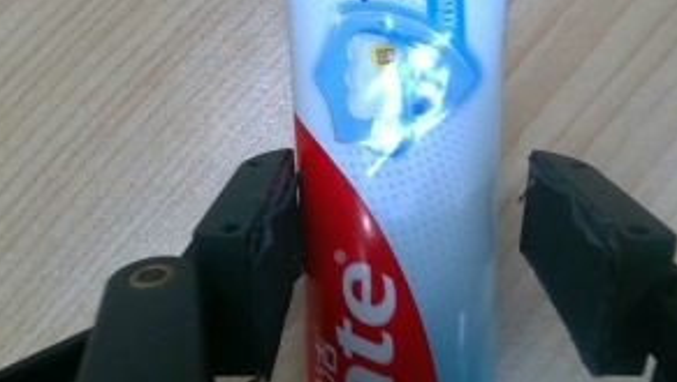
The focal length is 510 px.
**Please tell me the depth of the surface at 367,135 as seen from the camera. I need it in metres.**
Depth: 0.081 metres.

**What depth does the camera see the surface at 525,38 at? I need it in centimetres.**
Depth: 11.9 centimetres.

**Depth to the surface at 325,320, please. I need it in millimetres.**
Its depth is about 87 millimetres.

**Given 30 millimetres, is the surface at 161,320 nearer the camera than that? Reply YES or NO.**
NO

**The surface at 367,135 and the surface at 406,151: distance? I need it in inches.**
0.3 inches or so.

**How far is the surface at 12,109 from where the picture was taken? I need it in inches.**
Looks like 5.0 inches.

